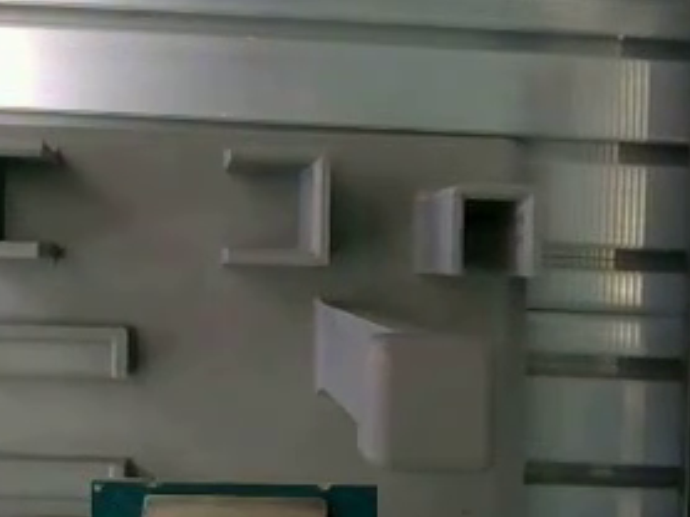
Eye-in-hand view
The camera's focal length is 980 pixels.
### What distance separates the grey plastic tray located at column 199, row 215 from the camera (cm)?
35 centimetres

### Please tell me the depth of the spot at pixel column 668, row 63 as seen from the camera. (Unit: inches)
15 inches

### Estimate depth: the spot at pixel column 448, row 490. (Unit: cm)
37 centimetres

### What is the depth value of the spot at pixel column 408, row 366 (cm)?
22 centimetres

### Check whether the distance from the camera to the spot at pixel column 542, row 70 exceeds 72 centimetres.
Nope

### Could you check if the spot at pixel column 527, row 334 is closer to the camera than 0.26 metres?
Nope

